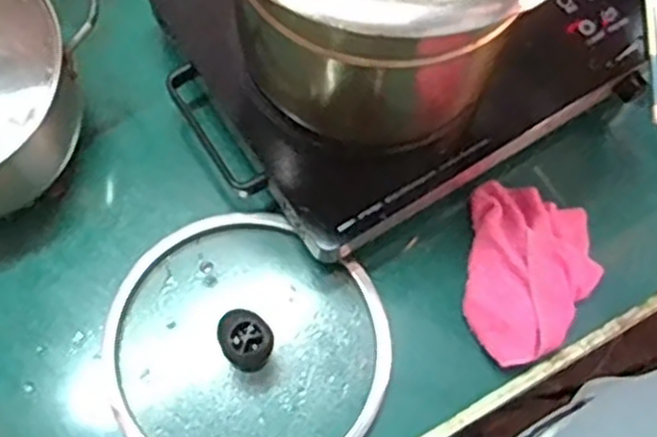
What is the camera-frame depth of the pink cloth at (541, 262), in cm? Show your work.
Opposite edges: (527, 187), (527, 364)
Real size across the line of sight: about 15.8 cm
Size in pixels = 364 - 187 = 177 px
Focal length: about 750 px
Distance = focal length * real size / size in pixels = 750 * 15.8 / 177 = 66.9 cm
